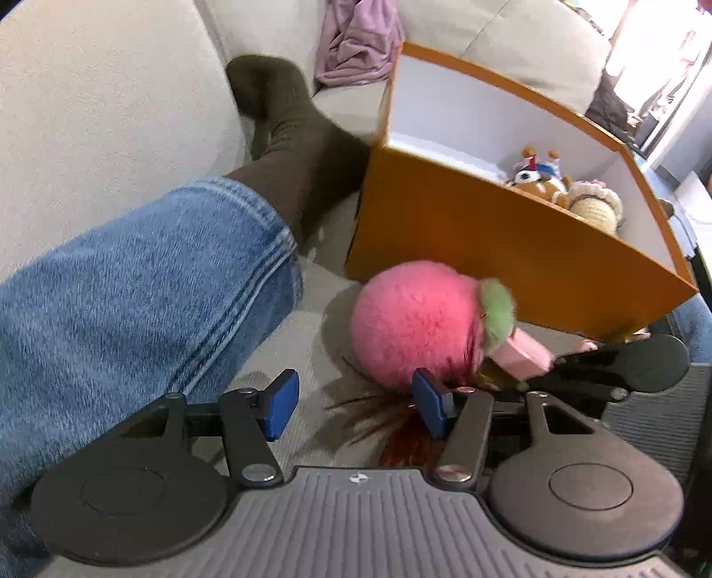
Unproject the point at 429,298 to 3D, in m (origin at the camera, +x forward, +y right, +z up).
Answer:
(0.161, 0.036, -0.001)

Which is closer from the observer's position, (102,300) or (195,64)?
(102,300)

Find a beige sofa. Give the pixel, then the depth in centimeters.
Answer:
[98,133], 18.0 centimeters

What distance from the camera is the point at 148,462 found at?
0.056 meters

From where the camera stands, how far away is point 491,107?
27.4 centimetres

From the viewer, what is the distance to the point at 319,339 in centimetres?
21.0

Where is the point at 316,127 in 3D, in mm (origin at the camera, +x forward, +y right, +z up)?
(276, -36, 154)

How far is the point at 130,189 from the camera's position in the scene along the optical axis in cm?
21.9

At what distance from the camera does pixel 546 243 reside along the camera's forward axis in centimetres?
17.0

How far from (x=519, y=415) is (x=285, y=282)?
144 mm

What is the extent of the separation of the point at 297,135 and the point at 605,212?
0.287 metres

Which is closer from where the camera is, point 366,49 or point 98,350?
point 98,350

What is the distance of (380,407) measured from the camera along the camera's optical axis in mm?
193

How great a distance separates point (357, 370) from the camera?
20.4 centimetres

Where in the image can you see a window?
(668, 66)

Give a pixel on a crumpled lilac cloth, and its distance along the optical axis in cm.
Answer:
(356, 40), 36.5 cm

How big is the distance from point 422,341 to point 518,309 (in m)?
0.118

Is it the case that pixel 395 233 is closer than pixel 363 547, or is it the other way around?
pixel 363 547

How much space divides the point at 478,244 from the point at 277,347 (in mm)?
138

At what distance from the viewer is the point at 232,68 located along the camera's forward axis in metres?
0.267

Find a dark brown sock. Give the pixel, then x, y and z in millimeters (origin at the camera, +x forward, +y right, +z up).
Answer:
(293, 129), at (267, -55, 148)
